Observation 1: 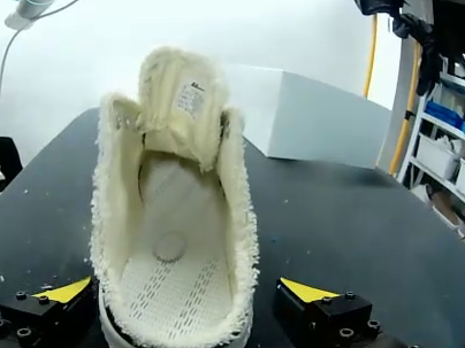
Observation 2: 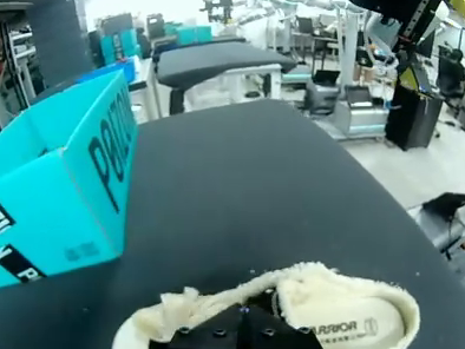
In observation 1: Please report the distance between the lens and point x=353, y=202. 300 millimeters
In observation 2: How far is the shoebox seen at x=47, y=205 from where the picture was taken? 205 millimeters
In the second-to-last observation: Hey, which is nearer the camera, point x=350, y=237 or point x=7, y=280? point x=7, y=280
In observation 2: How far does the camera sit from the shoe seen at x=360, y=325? 161 millimeters
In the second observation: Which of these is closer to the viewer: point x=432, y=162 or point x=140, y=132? point x=140, y=132
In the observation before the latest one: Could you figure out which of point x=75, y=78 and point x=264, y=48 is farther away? point x=264, y=48
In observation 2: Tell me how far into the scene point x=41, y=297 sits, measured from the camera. 225 millimeters
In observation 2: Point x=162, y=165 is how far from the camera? 434 millimeters
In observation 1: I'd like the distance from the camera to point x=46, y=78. 1155 millimeters
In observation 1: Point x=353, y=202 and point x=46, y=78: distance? 1732 millimeters
